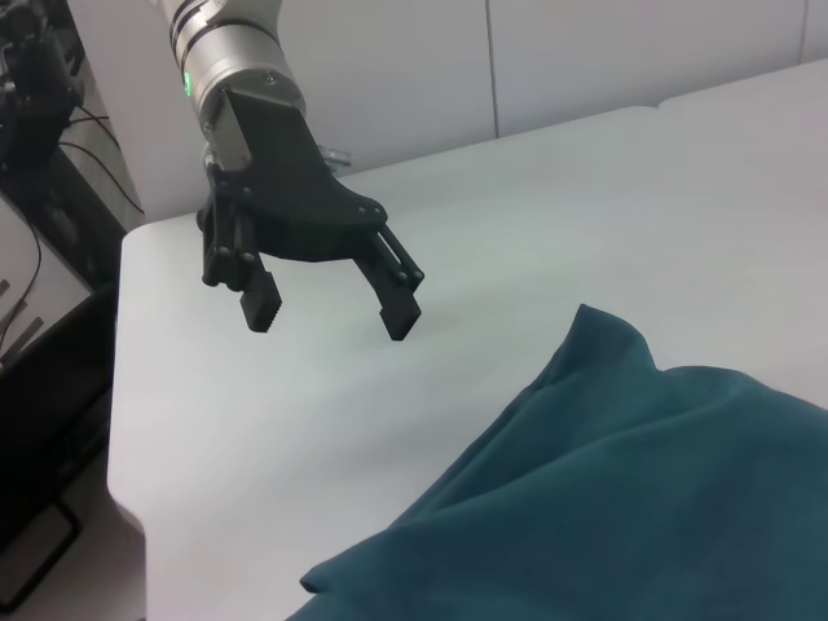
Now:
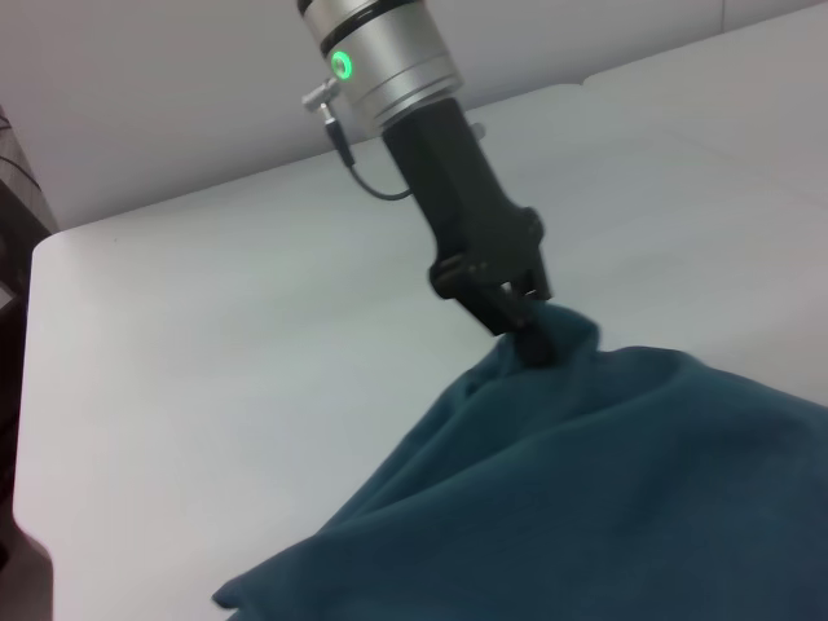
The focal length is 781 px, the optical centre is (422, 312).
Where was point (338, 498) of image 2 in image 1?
[414, 493]
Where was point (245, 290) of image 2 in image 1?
[324, 290]
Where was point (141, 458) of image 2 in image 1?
[228, 443]
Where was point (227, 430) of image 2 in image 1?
[308, 421]
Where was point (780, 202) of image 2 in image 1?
out of view
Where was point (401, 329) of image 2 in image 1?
[475, 336]
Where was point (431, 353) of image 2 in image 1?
[504, 361]
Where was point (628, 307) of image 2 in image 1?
[700, 328]
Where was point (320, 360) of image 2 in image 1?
[396, 361]
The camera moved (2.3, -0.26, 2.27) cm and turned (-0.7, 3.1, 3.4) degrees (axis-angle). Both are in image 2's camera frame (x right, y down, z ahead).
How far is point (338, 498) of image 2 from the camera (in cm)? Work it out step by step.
Match in image 1: (414, 493)
Lens distortion: small
Corrected for the turn = (414, 493) rotated by (0.7, -3.1, -3.4) degrees = (382, 485)
Disparity in x = 382 - 338 = 44 px
Pixels from centre = 382 - 422 = -40 px
Depth = (focal length * move right - pixels from centre * move ahead) / disparity = (781 * 2.3 - (-40) * 2.27) / 44 = (1796.3 - (-90.8)) / 44 = 1887.1 / 44 = 42.9 cm
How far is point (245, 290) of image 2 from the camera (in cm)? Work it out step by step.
Match in image 1: (324, 290)
Lens distortion: small
Corrected for the turn = (324, 290) rotated by (0.7, -3.1, -3.4) degrees = (279, 287)
Disparity in x = 279 - 245 = 34 px
Pixels from centre = 279 - 422 = -143 px
Depth = (focal length * move right - pixels from centre * move ahead) / disparity = (781 * 2.3 - (-143) * 2.27) / 34 = (1796.3 - (-324.61)) / 34 = 2120.91 / 34 = 62.4 cm
